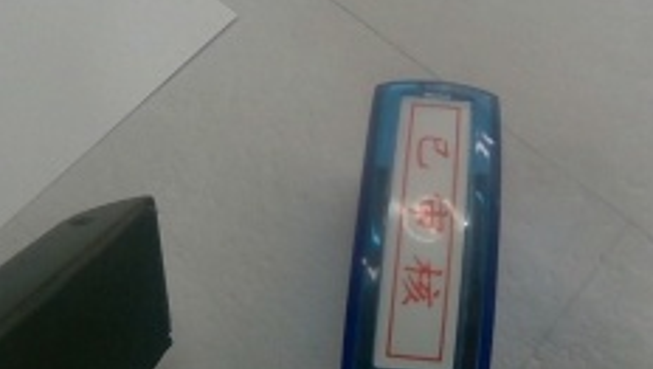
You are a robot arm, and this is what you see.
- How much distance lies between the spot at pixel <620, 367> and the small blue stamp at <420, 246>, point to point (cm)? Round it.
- 7 centimetres
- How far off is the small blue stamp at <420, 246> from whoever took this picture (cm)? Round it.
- 8 centimetres
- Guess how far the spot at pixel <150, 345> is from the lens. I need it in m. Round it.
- 0.09 metres
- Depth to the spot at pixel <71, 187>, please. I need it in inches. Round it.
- 6 inches
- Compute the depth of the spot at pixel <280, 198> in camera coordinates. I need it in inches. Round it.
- 6 inches
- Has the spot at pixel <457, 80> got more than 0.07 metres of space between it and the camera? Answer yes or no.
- Yes
